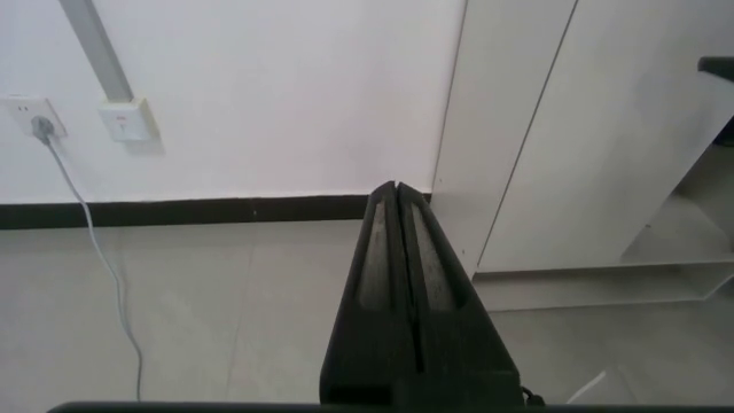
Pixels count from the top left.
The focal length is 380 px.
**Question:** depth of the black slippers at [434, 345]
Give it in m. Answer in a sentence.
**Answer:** The camera can't see the black slippers from here.

**Question:** What's the depth of the floor at [207, 310] in this frame (m)? Answer in a sentence.
**Answer:** The camera is 0.564 m from the floor at [207, 310].

**Question:** From the camera, how far is the spot at pixel [596, 108] (m)? Answer in a sentence.
**Answer:** That's 0.325 m.

